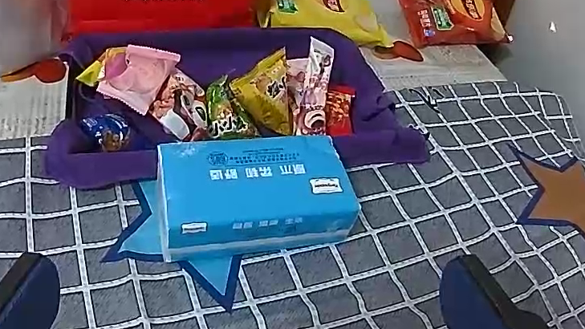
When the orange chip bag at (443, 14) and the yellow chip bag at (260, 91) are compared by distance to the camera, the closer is the yellow chip bag.
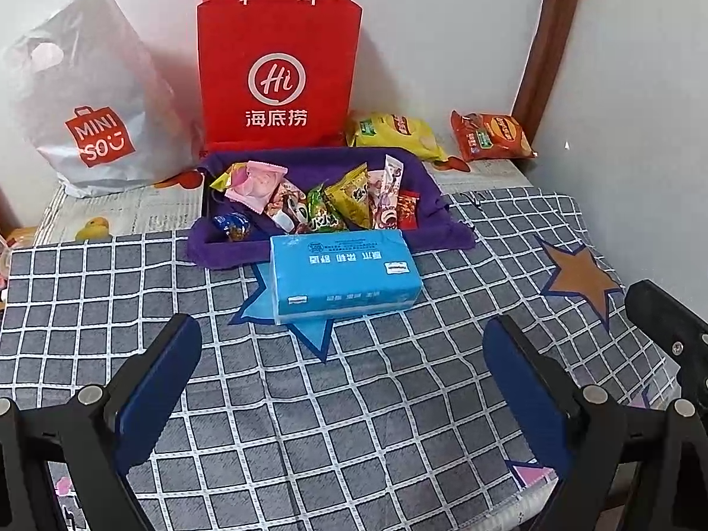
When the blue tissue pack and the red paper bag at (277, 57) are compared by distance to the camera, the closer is the blue tissue pack.
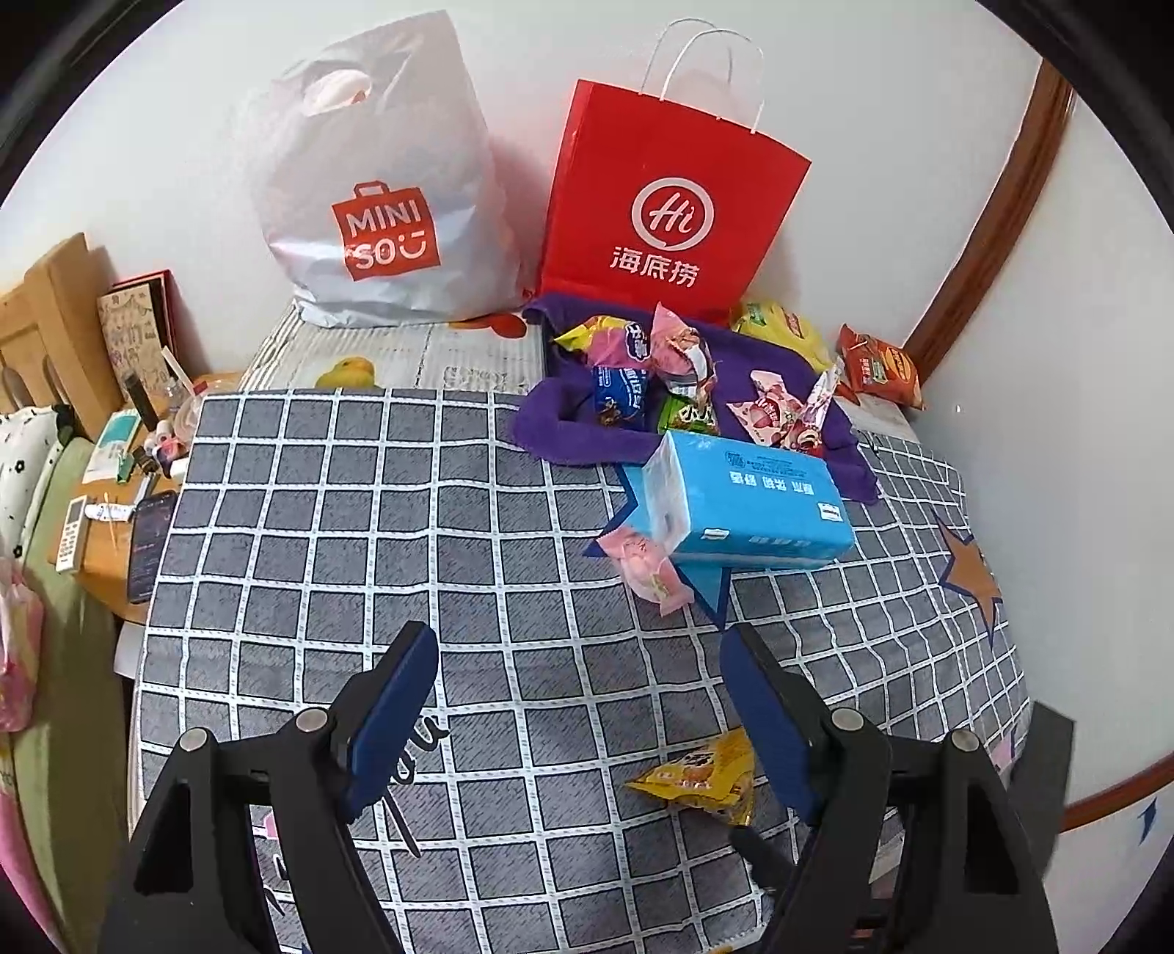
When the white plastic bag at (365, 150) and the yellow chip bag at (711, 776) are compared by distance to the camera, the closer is the yellow chip bag.
